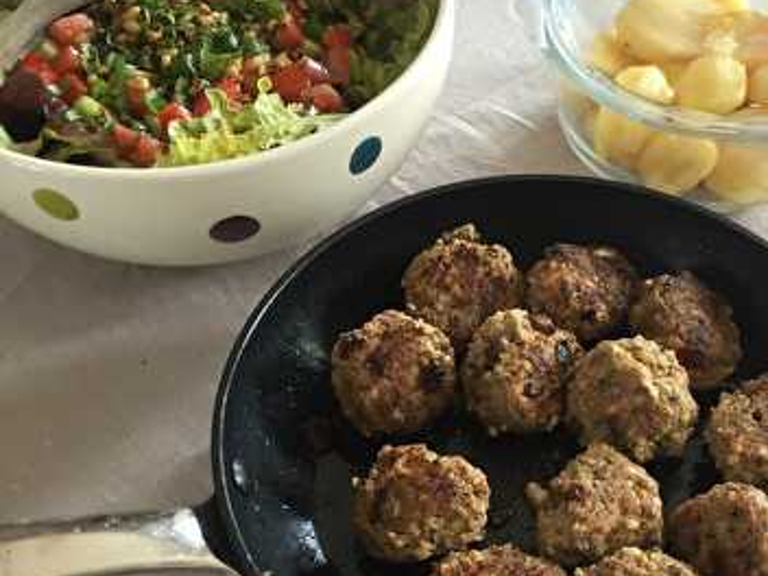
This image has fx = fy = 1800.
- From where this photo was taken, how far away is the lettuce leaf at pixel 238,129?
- 84.0 centimeters.
